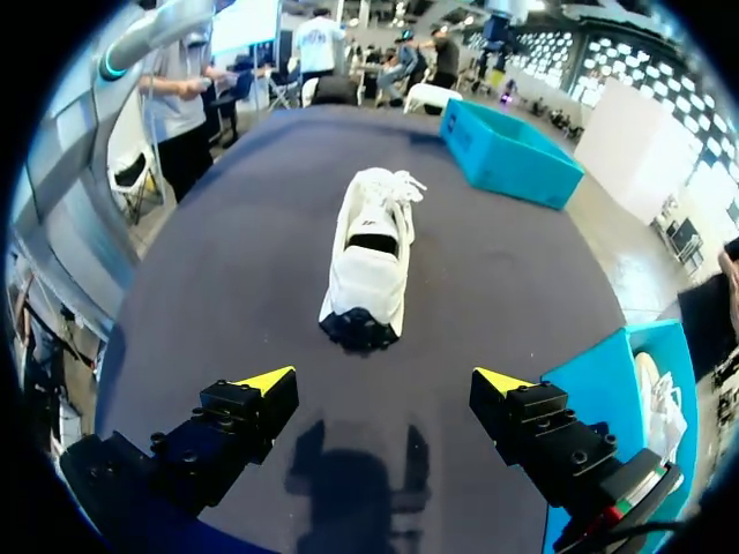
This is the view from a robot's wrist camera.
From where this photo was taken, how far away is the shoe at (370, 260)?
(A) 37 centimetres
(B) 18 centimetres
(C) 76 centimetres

B

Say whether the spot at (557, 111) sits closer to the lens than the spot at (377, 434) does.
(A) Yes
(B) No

B

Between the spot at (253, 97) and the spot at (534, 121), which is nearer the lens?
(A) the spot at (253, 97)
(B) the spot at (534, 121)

A

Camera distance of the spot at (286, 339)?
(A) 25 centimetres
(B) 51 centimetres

A

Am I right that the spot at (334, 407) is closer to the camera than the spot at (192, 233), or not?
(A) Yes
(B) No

A

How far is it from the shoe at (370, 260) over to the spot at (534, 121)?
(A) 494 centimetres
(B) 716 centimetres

B

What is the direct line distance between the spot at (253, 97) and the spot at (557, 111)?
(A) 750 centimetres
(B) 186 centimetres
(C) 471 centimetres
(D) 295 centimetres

A

